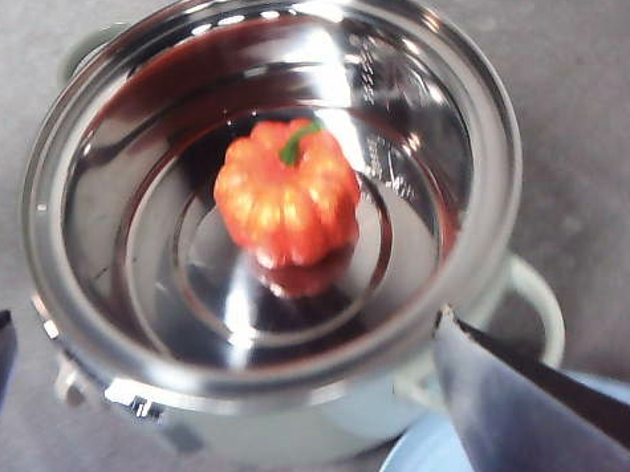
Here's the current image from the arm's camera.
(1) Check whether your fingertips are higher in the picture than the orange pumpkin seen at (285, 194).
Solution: No.
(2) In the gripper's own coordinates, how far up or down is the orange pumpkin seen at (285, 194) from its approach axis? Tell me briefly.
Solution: Go 30 mm down.
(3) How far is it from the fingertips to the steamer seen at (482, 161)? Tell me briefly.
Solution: It measures 176 mm.
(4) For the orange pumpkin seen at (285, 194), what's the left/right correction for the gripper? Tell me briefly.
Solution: 31 mm to the right, approximately.
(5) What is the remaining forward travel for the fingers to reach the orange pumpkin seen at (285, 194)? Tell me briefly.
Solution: 175 mm ahead.
